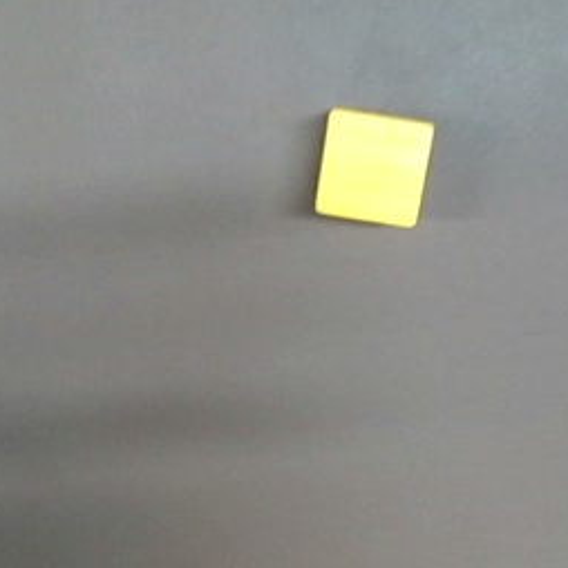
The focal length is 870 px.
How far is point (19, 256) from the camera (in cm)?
46.9
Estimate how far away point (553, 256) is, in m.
0.470
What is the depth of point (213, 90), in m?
0.443
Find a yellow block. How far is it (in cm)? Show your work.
Location: (376, 153)
Edge pixels: (365, 219), (382, 116)
Span in pixels = sqrt((382 - 365)^2 + (219 - 116)^2) = 104 px
True span ≈ 4.9 cm
Depth = focal length * true span / span in pixels = 870 * 4.9 / 104 = 41.0 cm
